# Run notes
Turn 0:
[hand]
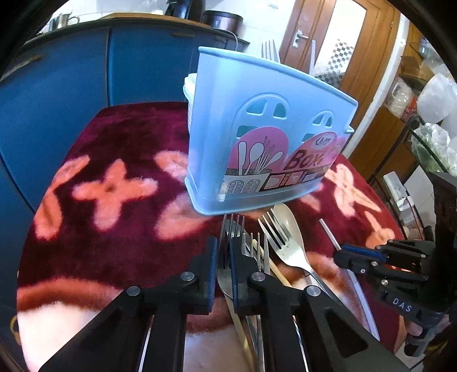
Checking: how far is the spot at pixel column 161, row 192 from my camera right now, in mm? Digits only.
176
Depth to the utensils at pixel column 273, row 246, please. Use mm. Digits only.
143
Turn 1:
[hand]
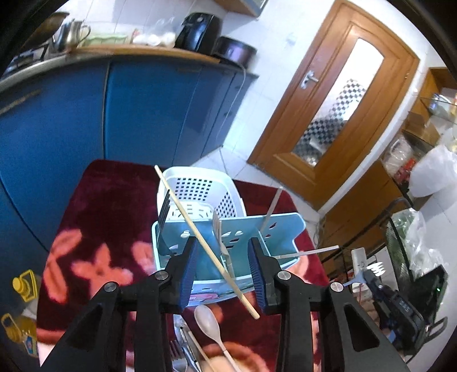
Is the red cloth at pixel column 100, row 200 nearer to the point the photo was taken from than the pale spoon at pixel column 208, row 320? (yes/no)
no
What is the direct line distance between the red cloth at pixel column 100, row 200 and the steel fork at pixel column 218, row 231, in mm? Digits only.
266
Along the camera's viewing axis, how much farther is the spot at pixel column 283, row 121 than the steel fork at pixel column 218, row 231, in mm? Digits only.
1181
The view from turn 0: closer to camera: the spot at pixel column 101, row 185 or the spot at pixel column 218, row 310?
spot at pixel column 218, row 310
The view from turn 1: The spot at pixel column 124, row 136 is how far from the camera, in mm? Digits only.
549
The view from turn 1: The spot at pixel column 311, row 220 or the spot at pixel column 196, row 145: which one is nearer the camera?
spot at pixel column 196, row 145
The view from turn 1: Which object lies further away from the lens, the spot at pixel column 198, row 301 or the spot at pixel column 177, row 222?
spot at pixel column 198, row 301
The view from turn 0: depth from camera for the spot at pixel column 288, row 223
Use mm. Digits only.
167
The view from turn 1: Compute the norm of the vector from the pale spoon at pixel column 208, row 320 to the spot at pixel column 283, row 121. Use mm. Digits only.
1486
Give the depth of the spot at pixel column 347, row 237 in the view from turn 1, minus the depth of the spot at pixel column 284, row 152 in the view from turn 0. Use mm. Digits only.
798
